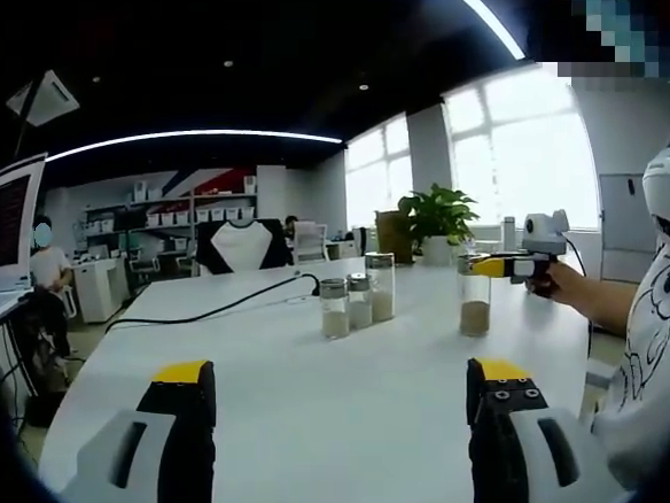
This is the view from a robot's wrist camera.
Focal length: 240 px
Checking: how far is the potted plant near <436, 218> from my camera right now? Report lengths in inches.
39.0
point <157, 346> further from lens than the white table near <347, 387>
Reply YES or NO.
YES
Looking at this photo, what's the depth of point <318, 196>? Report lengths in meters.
5.624
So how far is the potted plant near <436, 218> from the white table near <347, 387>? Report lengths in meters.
0.920
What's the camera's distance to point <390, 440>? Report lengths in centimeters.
14.9
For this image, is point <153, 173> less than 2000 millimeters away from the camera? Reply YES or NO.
NO
